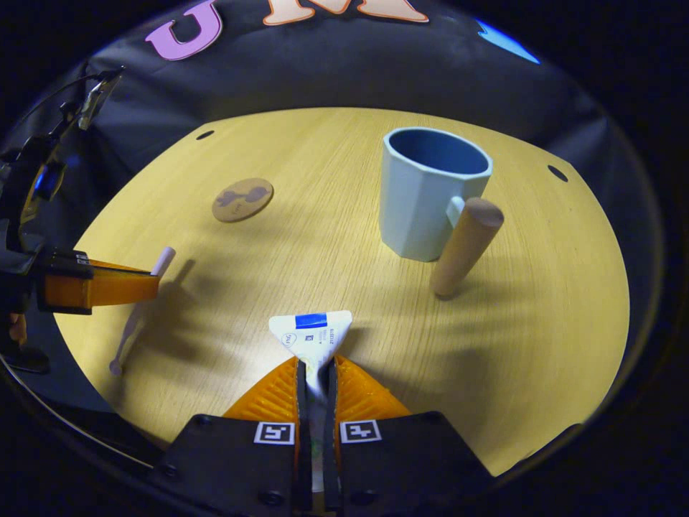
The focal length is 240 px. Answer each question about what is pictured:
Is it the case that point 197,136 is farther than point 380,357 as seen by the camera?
Yes

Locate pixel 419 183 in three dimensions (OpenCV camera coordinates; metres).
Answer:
(0.045, -0.050, 0.124)

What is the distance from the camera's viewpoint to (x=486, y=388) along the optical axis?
0.123m

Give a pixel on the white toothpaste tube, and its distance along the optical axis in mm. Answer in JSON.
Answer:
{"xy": [311, 332], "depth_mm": 127}

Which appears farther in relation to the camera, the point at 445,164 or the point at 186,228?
the point at 186,228

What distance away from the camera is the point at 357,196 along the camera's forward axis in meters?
0.244

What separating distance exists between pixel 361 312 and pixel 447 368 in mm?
84

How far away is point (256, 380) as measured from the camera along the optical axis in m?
0.141

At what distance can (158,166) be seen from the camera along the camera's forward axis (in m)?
0.387

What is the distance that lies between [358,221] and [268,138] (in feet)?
0.985

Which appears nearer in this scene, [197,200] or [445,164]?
[445,164]

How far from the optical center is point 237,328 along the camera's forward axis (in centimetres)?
16.6

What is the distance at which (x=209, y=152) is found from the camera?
0.368 metres

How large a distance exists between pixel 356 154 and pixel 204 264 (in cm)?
25.8

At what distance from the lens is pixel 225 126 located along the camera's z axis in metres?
0.467

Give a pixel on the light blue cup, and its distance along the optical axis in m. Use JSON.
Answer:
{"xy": [426, 191], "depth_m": 0.127}

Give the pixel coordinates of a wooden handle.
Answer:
(466, 248)

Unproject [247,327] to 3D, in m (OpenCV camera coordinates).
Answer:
(-0.077, 0.064, 0.166)

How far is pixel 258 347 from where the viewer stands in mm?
157

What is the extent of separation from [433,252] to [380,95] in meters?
0.479

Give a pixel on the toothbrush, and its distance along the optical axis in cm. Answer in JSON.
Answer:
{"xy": [163, 259], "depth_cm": 18.0}
